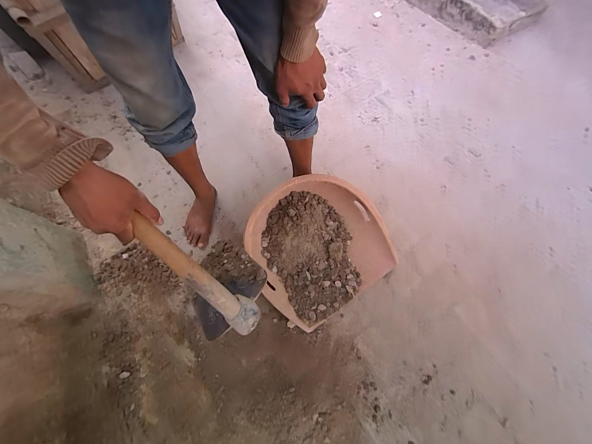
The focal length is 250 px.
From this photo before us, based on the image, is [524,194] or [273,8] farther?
[524,194]

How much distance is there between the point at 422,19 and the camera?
52.03 inches

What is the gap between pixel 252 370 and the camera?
2.442ft

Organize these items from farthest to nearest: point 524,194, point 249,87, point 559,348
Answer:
point 249,87
point 524,194
point 559,348

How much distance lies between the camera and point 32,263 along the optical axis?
0.633m

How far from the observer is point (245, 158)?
1.029m

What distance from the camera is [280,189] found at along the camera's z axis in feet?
2.539

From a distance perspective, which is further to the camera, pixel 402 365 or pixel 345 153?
pixel 345 153

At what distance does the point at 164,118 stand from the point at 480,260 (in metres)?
1.026

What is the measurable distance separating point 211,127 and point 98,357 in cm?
91.0

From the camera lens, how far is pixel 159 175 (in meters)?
1.029

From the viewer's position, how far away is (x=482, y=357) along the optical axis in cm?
73.1

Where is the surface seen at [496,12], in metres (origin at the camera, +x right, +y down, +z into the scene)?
(0.902, -0.943, 1.120)

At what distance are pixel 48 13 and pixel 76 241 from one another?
82.0 centimetres

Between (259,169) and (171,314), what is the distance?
608 millimetres

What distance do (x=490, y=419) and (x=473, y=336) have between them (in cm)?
20.3

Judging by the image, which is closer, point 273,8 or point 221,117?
point 273,8

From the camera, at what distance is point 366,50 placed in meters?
1.337

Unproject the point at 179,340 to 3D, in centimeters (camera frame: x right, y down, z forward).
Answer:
(-37.0, 37.8, 79.4)

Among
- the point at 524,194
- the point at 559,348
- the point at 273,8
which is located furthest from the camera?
the point at 524,194

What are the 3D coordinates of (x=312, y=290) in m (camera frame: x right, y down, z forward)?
(0.053, 0.219, 0.801)

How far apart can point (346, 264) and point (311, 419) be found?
44.7 centimetres

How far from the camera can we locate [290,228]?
0.801 metres
